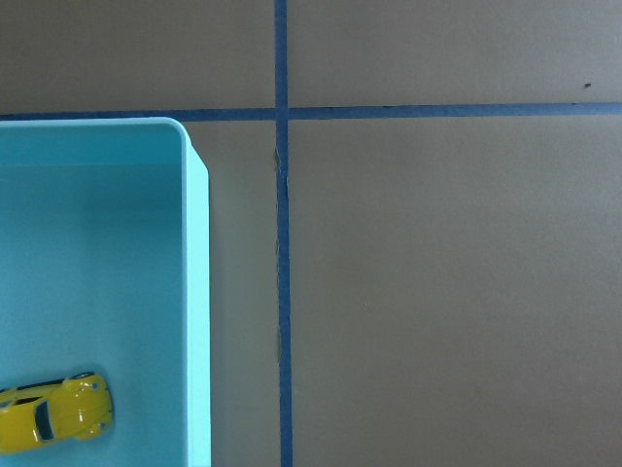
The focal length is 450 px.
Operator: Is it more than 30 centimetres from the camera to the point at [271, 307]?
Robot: Yes
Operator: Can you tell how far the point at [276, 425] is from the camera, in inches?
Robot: 15 inches
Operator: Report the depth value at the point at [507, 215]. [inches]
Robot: 15 inches
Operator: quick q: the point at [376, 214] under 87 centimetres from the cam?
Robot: Yes
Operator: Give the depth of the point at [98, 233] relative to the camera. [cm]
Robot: 37 centimetres
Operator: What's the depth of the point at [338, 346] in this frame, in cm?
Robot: 38 centimetres
